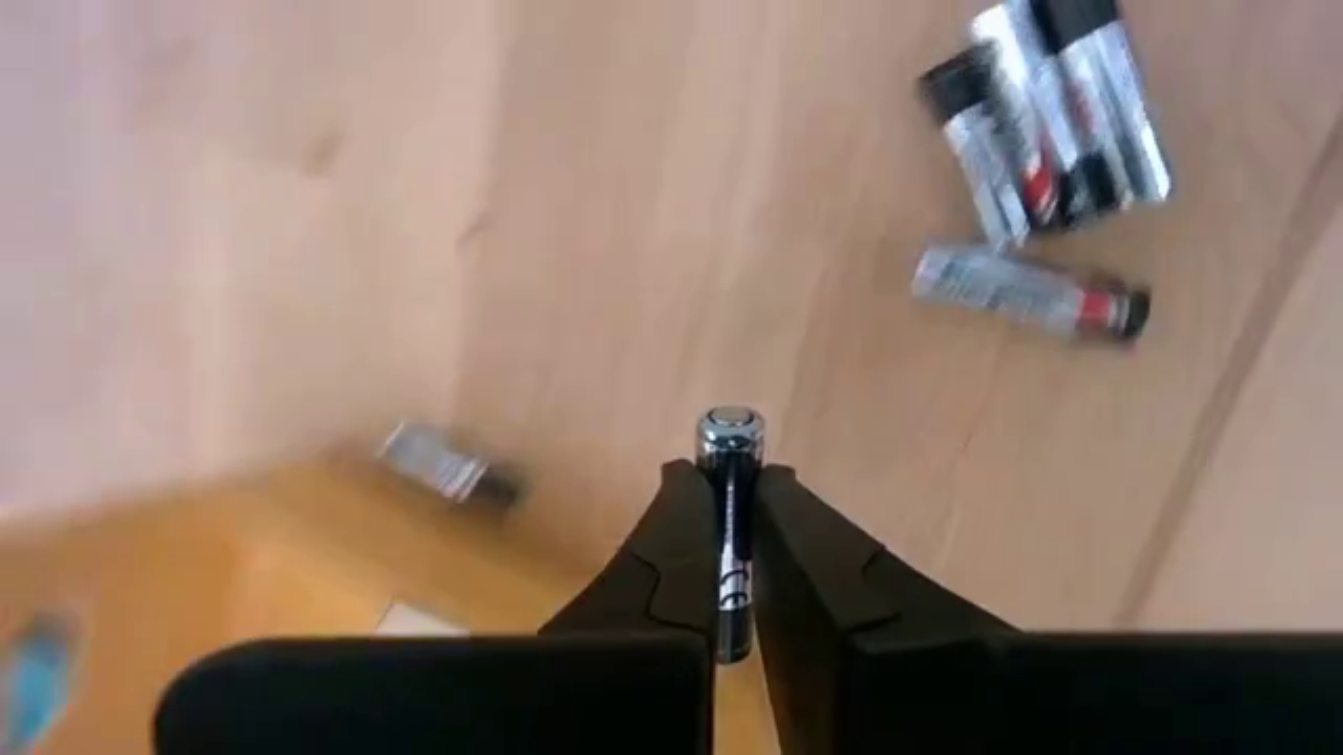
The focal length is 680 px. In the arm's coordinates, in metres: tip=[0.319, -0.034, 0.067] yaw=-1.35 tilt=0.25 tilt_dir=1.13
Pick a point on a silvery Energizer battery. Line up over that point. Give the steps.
Silvery Energizer battery: at (953, 84)
Where the gripper would land: (771, 401)
Gap right in the picture ~ 0.038 m
Gap up in the picture ~ 0.075 m
Picture right, in the arm's axes = (cos(yaw), sin(yaw)) = (cos(-1.35), sin(-1.35)) = (0.219, -0.976)
Picture up, in the arm's axes = (-sin(yaw), cos(yaw)) = (0.976, 0.219)
Move = gap right * picture right + gap up * picture up = 0.038 * (0.219, -0.976) + 0.075 * (0.976, 0.219) = (0.082, -0.021) m
Target = tip + move = (0.319, -0.034) + (0.082, -0.021) = (0.401, -0.055) m
Distance to move = sqrt(0.082**2 + (-0.021)**2) = 0.085 m
Lined up already (within 0.02 m)? 0.085 >= 0.02, so no
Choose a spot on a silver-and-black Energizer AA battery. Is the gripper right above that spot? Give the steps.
Silver-and-black Energizer AA battery: at (1056, 160)
Where the gripper would land: (771, 401)
Gap right in the picture ~ 0.060 m
Gap up in the picture ~ 0.058 m
Picture right, in the arm's axes = (cos(yaw), sin(yaw)) = (cos(-1.35), sin(-1.35)) = (0.219, -0.976)
Picture up, in the arm's axes = (-sin(yaw), cos(yaw)) = (0.976, 0.219)
Move = gap right * picture right + gap up * picture up = 0.060 * (0.219, -0.976) + 0.058 * (0.976, 0.219) = (0.070, -0.046) m
Target = tip + move = (0.319, -0.034) + (0.070, -0.046) = (0.389, -0.080) m
Distance to move = sqrt(0.070**2 + (-0.046)**2) = 0.084 m
Lined up (within 0.02 m)? 0.084 >= 0.02, so no
